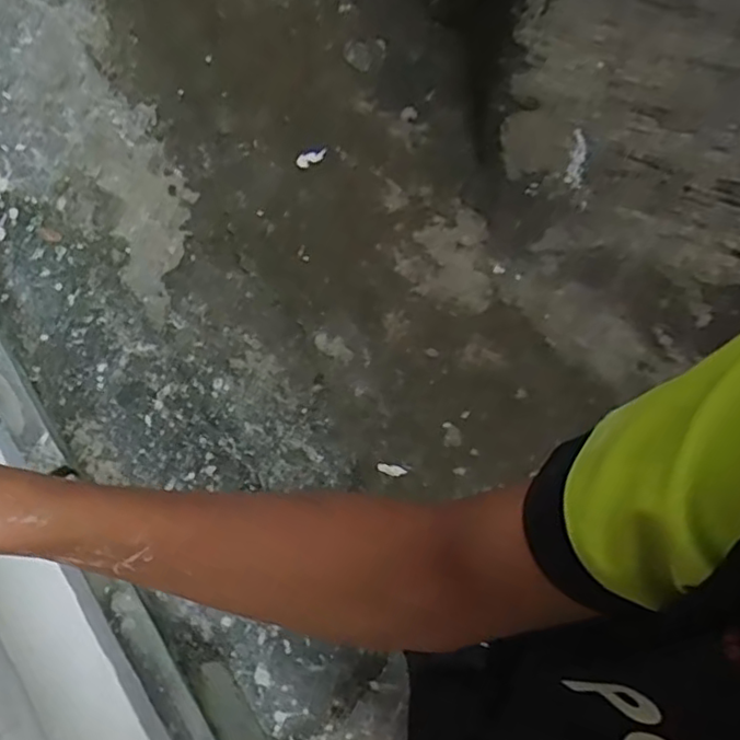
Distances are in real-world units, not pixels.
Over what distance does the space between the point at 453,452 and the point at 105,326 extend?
876 mm

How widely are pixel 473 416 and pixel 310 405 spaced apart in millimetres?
372

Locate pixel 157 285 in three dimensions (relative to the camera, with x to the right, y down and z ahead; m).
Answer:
(-0.534, -0.209, 1.680)

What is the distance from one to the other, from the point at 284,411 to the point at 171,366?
291mm

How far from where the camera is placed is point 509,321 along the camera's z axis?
67.74 inches

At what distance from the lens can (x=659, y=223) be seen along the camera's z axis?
171.5 cm

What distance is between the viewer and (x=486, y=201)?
1.79 meters

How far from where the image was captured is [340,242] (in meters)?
1.78

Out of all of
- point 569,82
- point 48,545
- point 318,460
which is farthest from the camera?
point 569,82

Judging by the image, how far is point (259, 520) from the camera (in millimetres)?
317

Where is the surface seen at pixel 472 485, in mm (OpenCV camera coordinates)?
(221, 267, 1583)

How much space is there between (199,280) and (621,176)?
0.98 meters

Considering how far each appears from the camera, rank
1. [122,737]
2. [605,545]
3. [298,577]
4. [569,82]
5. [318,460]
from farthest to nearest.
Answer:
[569,82] → [318,460] → [122,737] → [298,577] → [605,545]

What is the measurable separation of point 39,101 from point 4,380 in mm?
1091

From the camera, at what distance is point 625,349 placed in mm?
1705

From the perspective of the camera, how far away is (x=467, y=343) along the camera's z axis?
169.5 cm

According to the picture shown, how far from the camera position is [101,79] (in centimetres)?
183.5

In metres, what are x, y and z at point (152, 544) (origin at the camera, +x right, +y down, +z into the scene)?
(-0.099, 0.079, 0.291)

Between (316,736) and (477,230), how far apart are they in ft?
4.01

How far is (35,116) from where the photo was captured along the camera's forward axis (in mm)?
1747

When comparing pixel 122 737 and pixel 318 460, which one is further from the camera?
pixel 318 460

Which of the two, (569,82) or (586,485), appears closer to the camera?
(586,485)
